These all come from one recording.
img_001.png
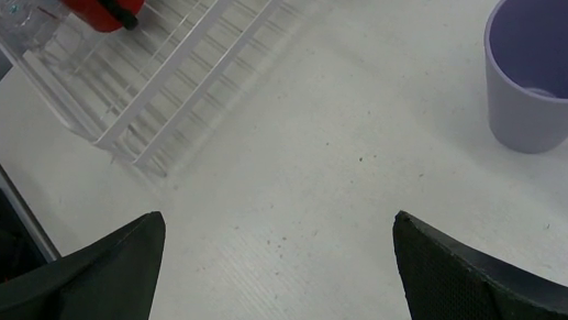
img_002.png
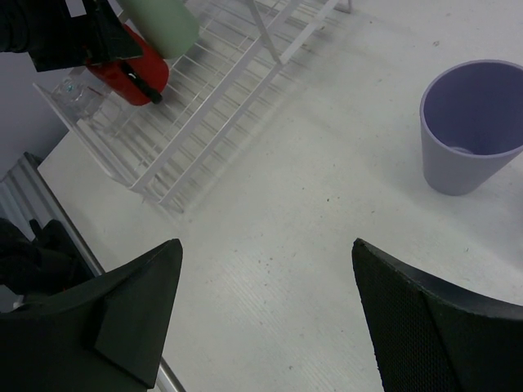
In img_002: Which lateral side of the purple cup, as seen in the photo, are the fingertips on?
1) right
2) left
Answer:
2)
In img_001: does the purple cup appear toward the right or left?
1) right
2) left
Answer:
1)
